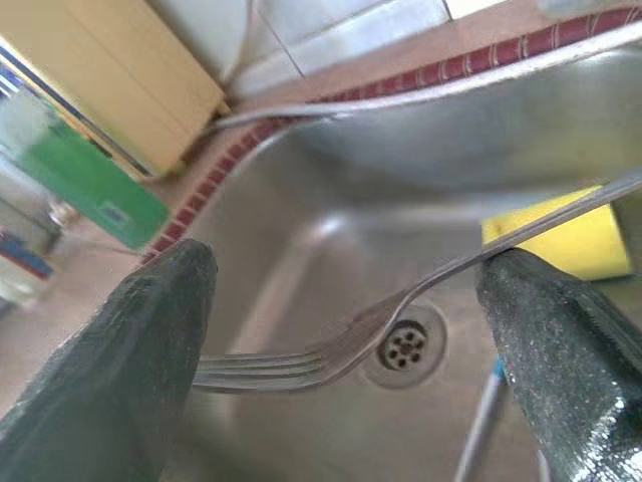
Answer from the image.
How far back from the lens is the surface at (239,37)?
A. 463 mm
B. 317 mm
A

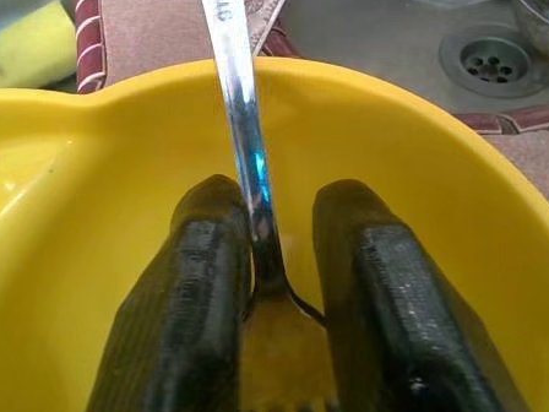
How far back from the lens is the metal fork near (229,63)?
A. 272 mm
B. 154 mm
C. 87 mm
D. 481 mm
C

